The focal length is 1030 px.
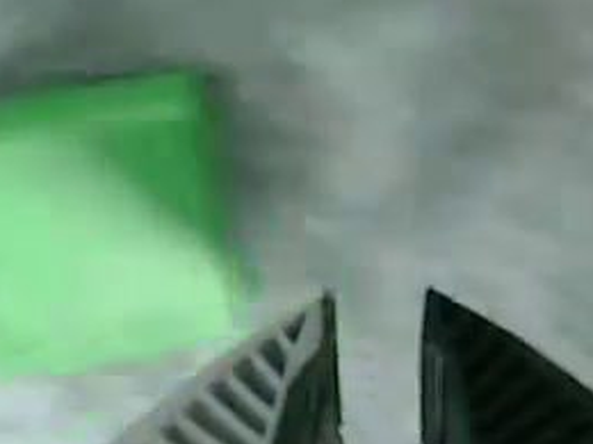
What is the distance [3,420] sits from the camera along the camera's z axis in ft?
0.520

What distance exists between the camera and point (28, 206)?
12.8cm

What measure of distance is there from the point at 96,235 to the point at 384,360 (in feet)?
0.146

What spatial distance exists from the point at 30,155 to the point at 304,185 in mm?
32

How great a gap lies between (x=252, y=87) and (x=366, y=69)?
14mm

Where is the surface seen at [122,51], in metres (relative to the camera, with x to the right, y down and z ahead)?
(-0.020, -0.020, 0.124)

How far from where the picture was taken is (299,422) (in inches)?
4.24

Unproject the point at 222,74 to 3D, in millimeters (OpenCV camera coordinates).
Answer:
(-9, -18, 124)

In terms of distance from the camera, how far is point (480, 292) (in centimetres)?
14.0

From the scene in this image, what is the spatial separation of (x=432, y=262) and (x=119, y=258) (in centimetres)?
4.0

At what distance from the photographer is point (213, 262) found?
0.134m

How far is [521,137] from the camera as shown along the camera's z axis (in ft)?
0.415

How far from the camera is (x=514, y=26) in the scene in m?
0.119

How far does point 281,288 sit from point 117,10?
0.141 ft

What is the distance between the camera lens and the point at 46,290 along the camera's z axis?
0.136 meters

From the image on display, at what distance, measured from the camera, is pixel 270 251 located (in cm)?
13.8

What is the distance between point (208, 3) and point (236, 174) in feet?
0.074

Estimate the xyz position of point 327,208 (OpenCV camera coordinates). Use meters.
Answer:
(0.004, -0.002, 0.134)
